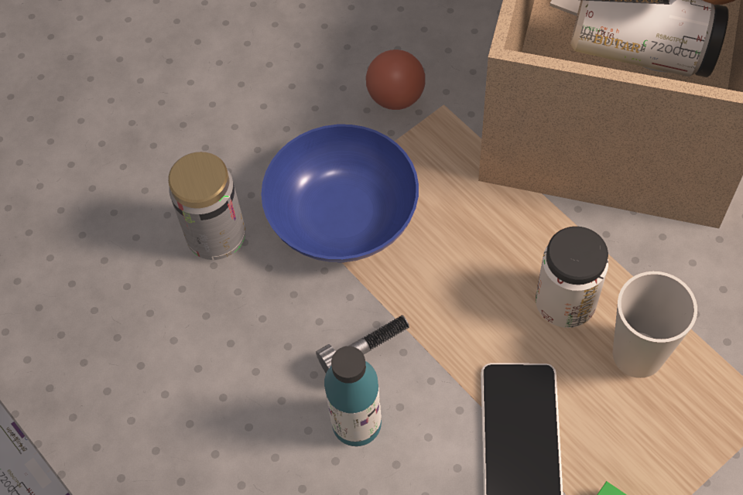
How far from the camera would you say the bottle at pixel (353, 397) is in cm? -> 107
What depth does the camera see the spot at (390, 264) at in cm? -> 126
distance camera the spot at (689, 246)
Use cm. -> 126
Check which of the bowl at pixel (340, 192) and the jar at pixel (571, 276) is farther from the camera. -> bowl
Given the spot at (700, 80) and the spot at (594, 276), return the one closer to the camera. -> spot at (594, 276)
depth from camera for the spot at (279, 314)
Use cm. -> 124
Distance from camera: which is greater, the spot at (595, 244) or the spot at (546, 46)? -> spot at (546, 46)
